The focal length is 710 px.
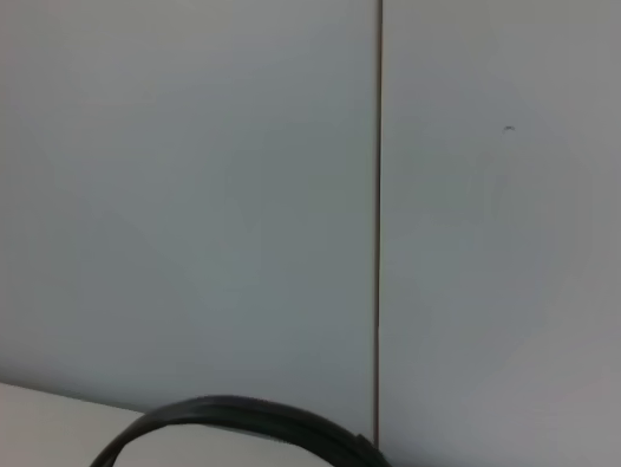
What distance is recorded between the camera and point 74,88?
1.648 ft

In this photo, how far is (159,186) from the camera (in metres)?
0.492

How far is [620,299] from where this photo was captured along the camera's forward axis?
0.387 meters

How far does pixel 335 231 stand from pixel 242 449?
156mm

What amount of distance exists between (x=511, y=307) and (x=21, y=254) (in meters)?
0.367

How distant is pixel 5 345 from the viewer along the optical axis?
582 millimetres

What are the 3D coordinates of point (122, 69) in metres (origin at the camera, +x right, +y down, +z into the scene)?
(-0.126, -0.110, 0.484)

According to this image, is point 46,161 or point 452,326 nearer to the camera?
point 452,326

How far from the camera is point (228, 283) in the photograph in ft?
1.597

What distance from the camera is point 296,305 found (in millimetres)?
470

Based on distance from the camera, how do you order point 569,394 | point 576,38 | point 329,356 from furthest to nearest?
point 329,356 → point 569,394 → point 576,38

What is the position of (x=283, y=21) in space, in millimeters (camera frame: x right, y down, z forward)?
(-16, -127, 431)

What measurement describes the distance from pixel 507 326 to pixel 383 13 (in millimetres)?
194

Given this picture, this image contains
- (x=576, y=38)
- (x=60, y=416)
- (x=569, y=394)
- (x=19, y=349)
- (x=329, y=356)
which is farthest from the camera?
(x=19, y=349)

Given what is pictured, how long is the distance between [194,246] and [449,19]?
22.3cm

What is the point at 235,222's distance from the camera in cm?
47.5

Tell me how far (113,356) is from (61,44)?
22.8cm

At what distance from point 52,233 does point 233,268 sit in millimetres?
152

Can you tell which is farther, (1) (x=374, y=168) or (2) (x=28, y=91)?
(2) (x=28, y=91)

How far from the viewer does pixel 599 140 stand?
37.5 cm

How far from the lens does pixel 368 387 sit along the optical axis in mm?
461

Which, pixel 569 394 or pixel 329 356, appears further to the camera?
pixel 329 356

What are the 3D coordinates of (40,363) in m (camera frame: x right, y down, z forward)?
(-0.213, 0.103, 0.570)
